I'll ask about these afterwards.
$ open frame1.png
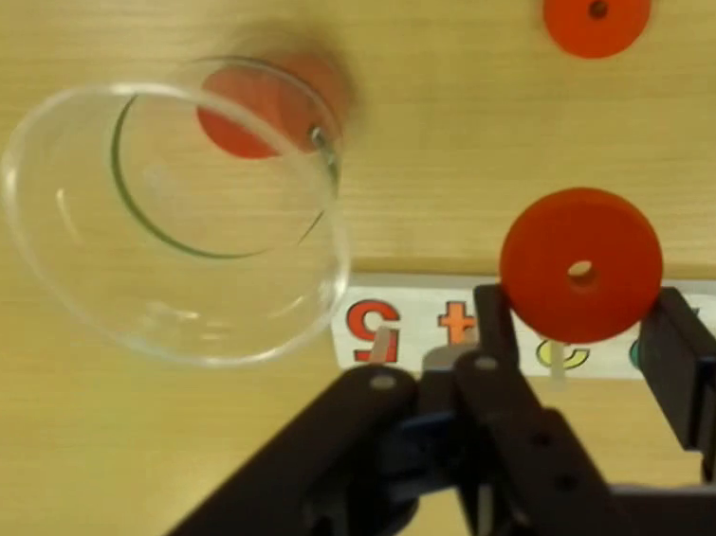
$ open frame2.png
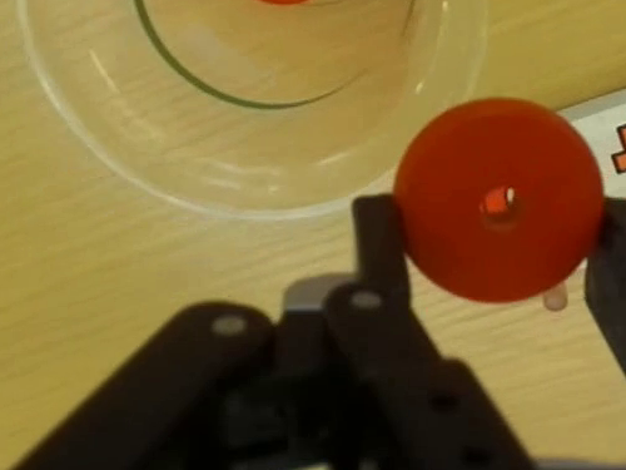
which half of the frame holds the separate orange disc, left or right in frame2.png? right
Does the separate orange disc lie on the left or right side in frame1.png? right
